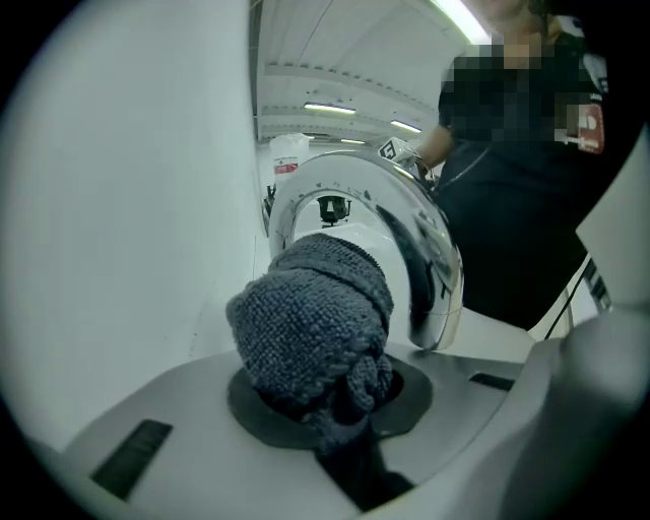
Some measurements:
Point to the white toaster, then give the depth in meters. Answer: Not in the image.
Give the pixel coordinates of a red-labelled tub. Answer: [288, 154]
